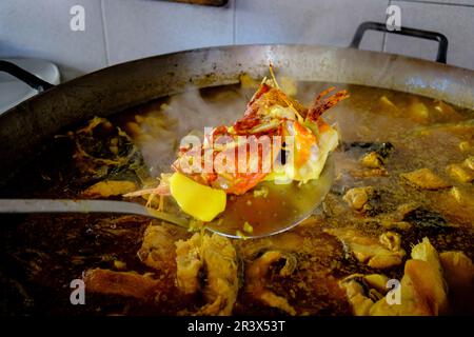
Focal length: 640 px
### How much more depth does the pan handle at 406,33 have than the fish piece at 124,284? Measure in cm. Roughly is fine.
Roughly 31 cm

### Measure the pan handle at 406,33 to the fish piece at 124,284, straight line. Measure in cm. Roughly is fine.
Roughly 56 cm

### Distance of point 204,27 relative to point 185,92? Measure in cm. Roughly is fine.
Roughly 22 cm

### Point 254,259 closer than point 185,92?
Yep

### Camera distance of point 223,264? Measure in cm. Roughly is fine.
Roughly 62 cm

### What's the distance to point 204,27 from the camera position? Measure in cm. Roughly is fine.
Roughly 111 cm

